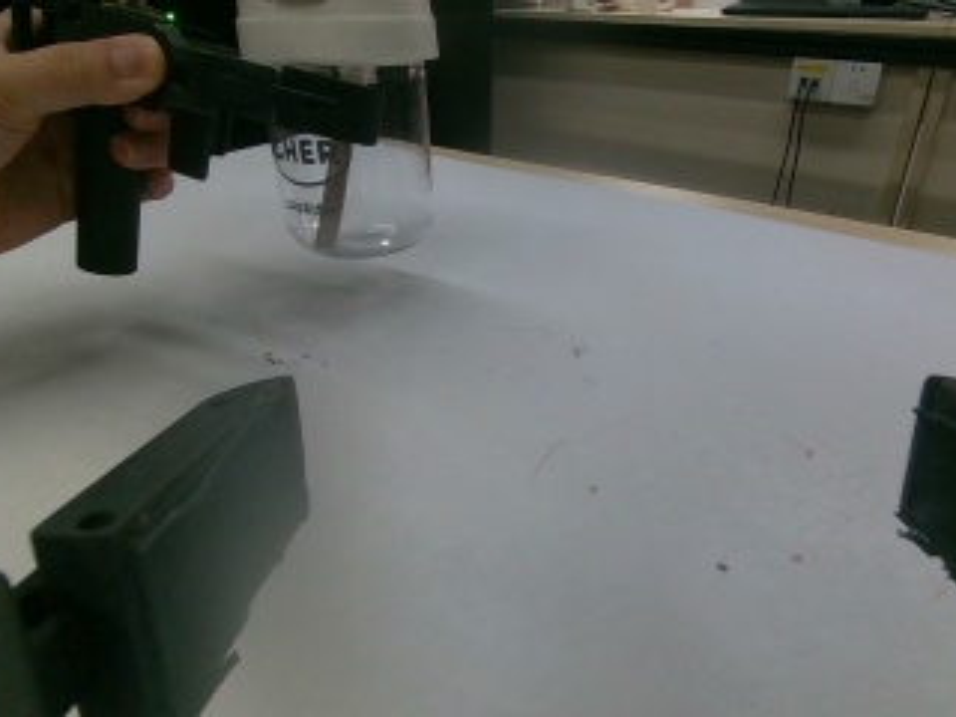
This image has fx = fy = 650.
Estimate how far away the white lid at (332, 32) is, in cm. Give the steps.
Actual size ≈ 7.8 cm
Edges: (237, 32), (434, 32)
Size in the image = 434 - 237 = 197 px
Distance from the camera = focal length · actual size / size in the image = 650 · 7.8 / 197 = 25.7 cm
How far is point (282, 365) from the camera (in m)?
0.274
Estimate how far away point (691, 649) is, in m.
0.158
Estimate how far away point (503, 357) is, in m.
0.280
